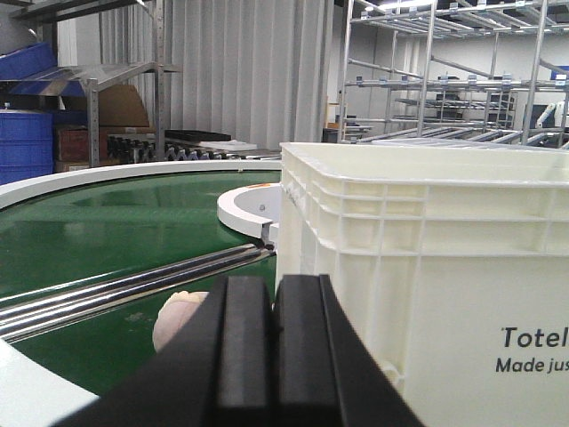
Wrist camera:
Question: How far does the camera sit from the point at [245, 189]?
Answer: 114.4 cm

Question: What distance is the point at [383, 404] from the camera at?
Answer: 7.0 cm

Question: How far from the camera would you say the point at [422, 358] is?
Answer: 30.0 cm

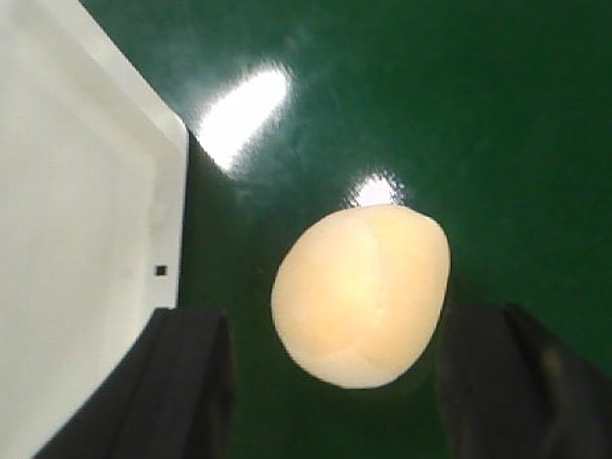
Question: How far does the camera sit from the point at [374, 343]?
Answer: 28.8 cm

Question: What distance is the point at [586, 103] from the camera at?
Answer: 35.9 cm

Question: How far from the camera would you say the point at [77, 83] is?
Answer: 28.7 cm

